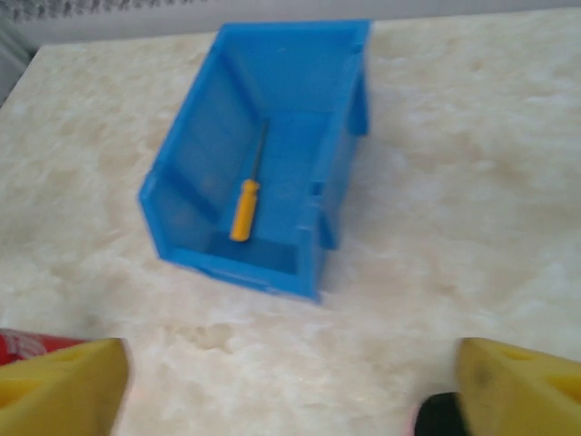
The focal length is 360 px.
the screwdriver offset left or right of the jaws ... left: 2 inches
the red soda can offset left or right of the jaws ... left: 9 inches
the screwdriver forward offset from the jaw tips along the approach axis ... 11 inches
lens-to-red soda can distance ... 11 inches
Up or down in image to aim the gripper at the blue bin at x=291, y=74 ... up
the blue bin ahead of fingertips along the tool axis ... 13 inches
